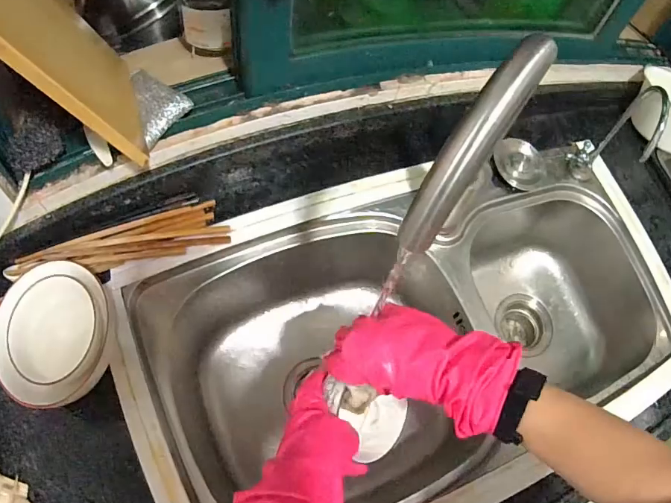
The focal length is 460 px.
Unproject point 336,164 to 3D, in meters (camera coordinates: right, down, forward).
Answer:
(-0.001, -0.113, 0.589)

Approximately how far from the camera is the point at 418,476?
0.580 meters

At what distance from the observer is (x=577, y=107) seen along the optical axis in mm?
681

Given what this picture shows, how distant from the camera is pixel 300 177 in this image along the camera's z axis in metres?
0.584

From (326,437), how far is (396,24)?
492mm

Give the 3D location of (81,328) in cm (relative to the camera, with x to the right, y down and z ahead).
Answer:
(-25.4, 6.5, 40.0)

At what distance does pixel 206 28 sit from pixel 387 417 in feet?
1.708

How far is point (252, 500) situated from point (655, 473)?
31.1 centimetres

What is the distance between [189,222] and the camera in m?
0.533

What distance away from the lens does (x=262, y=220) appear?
0.544 m

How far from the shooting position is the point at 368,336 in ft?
1.299

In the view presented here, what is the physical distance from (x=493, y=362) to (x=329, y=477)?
167 mm

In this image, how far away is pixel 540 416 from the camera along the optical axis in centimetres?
31.0

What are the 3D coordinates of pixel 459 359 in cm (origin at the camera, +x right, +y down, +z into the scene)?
(10.2, 8.8, 35.9)

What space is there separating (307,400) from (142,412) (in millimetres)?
180

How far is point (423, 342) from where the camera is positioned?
37.9 centimetres

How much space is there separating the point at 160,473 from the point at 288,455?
0.162m

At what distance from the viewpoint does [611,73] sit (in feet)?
2.202
